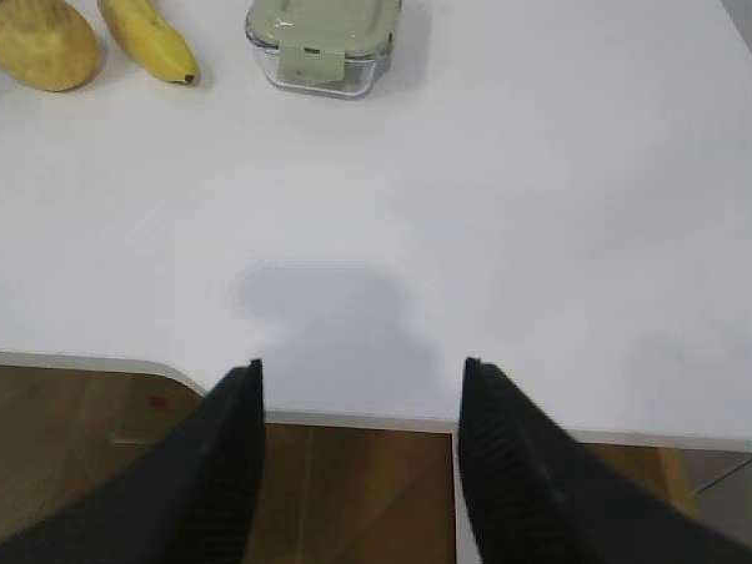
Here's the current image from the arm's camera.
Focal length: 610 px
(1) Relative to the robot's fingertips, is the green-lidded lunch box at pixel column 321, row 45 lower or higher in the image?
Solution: Higher
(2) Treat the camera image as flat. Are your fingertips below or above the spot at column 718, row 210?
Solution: Below
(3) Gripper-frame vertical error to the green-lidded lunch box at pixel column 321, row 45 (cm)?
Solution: 4.3 centimetres up
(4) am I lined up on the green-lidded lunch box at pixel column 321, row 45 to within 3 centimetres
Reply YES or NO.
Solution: NO
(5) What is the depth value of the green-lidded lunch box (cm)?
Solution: Approx. 41.5 centimetres
